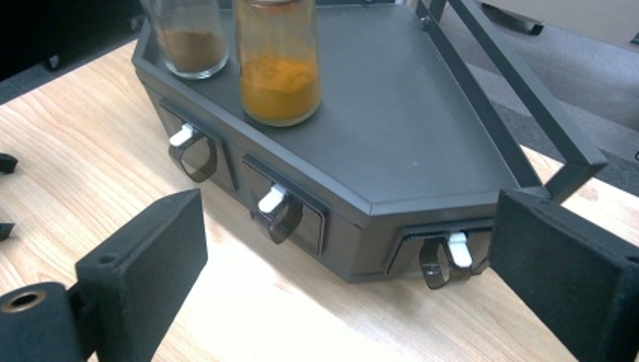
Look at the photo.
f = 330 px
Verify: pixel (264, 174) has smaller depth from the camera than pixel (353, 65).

yes

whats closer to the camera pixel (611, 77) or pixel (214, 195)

pixel (214, 195)

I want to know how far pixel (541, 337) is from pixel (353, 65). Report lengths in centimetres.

approximately 29.4 cm

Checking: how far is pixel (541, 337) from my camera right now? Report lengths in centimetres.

approximately 28.1 cm

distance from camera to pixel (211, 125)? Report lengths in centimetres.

approximately 25.5 cm

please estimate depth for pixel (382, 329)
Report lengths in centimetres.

approximately 28.1 cm

